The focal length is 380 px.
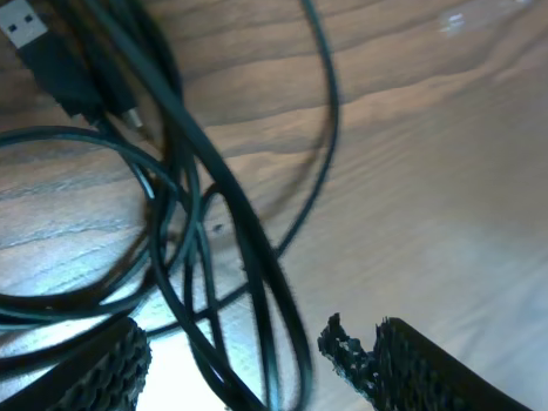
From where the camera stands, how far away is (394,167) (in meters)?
0.225

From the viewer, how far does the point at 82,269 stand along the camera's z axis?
0.151 meters

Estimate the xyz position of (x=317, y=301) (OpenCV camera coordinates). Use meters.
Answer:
(0.024, 0.053, 0.214)

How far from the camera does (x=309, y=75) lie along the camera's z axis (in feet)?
0.611

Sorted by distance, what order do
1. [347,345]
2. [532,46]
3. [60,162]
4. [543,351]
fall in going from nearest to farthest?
1. [347,345]
2. [60,162]
3. [532,46]
4. [543,351]

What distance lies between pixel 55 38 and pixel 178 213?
0.080 metres

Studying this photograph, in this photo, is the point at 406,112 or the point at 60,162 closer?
the point at 60,162

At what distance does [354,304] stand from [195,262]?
0.350ft

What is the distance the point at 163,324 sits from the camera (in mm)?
172

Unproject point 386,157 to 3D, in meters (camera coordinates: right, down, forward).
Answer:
(0.064, -0.027, 0.220)

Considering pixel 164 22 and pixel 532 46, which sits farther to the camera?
pixel 532 46

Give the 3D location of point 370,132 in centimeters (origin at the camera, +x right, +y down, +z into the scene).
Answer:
(5.3, -4.0, 21.1)

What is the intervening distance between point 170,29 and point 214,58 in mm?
21

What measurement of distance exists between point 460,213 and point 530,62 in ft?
0.390

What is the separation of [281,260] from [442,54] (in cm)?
15.5

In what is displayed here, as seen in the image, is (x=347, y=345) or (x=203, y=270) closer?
(x=347, y=345)

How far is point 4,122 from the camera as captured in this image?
0.130 meters

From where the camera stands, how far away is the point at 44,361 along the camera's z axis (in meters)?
0.149

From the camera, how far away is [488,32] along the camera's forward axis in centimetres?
24.5

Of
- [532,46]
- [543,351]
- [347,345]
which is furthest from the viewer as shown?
[543,351]

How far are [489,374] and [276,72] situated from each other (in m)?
0.305

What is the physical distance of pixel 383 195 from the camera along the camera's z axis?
8.81 inches

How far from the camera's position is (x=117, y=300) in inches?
6.26
